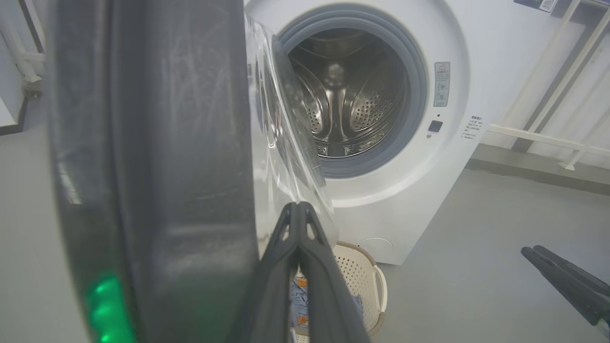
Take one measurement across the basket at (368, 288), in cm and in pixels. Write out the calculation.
Physical span ~ 17.8 cm
Endpoints: (349, 244), (383, 321)
Span in the image = sqrt((383 - 349)**2 + (321 - 244)**2) = 84 px
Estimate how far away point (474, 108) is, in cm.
41.2
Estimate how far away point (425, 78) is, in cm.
40.6
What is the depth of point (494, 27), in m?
0.340
